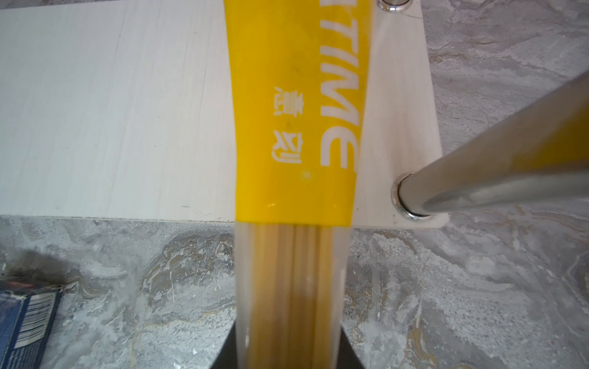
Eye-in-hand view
depth of the point at column 380, row 214: 14 centimetres
proximity winner the point at column 70, row 69 vs the point at column 108, row 226: the point at column 70, row 69
depth of the point at column 222, row 101: 16 centimetres
estimated depth of the point at column 489, row 138: 8 centimetres
the point at column 459, row 152 z-depth: 10 centimetres
the point at column 160, row 197 range from camera: 15 centimetres
spatial distance the point at column 70, row 69 to the point at column 380, row 214: 29 centimetres
